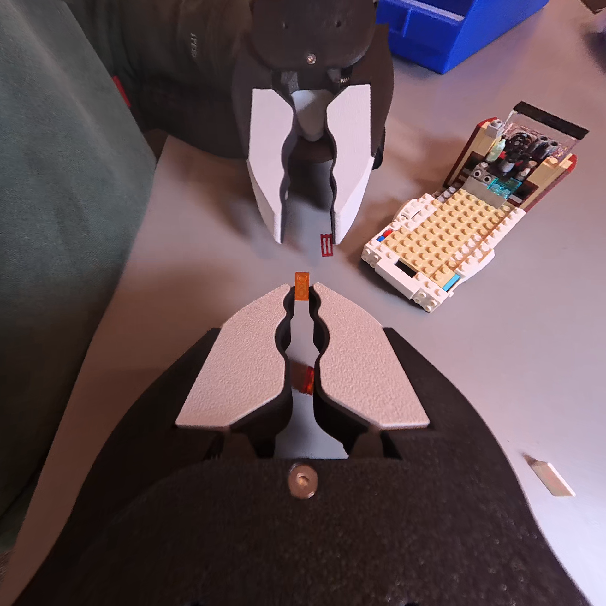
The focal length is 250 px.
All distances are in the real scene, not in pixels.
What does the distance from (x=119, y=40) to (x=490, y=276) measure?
40.5 centimetres

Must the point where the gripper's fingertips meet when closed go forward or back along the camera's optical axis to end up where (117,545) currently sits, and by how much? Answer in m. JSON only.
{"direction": "back", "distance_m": 0.103}

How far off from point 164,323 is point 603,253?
0.338 meters

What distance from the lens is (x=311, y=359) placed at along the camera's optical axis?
16.9 centimetres

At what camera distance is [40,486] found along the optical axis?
14.1 centimetres

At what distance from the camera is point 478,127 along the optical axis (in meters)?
0.177

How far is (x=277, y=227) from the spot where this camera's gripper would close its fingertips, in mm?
52

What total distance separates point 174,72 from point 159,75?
0.023m

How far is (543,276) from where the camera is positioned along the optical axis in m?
0.191

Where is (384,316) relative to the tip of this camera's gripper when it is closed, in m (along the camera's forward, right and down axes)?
(0.036, 0.058, 0.018)

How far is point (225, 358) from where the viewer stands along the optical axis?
82mm

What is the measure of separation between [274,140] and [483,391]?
203 mm

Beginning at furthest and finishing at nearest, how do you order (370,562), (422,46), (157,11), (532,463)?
(422,46), (157,11), (532,463), (370,562)

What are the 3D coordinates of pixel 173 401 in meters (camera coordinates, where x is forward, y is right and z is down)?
(0.069, -0.035, 0.027)

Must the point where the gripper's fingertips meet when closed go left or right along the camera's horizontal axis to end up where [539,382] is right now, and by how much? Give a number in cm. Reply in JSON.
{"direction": "right", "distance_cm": 14.9}

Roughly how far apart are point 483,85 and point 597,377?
1.096 feet

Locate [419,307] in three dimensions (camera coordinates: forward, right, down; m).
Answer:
(0.183, 0.084, 0.004)

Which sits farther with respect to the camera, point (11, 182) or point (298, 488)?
point (11, 182)

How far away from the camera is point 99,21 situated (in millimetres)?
238

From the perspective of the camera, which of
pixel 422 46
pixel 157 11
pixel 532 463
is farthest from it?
pixel 422 46

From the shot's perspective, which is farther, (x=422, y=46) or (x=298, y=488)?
(x=422, y=46)

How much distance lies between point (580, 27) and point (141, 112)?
1.945 feet

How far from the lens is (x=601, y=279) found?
0.189 m

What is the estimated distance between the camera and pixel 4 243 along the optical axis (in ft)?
0.440

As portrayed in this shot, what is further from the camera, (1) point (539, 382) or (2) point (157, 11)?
(2) point (157, 11)

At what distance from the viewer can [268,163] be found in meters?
0.161

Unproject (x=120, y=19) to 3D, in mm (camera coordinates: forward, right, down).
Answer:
(238, -171, -266)
